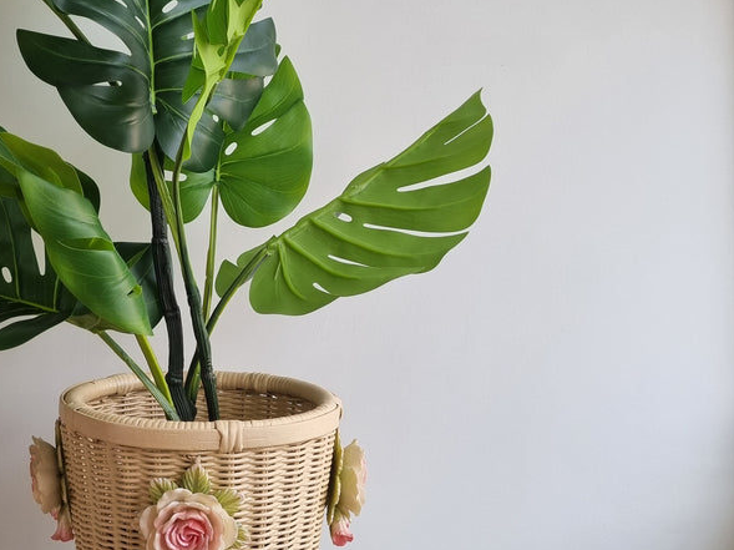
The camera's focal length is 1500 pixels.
The range from the camera to the basket rim is 40.9 inches.
The segment joining the monstera leaf at 137,13 and the green stem at 165,284 has a length of 8.1 inches.
The estimated distance from the basket rim at 202,432 to pixel 153,91 is 10.1 inches.
Relative to the camera, the green stem at 165,284 sits at a depth of 44.8 inches.
The distance of pixel 637,215 from pixel 537,92 is about 5.6 inches.
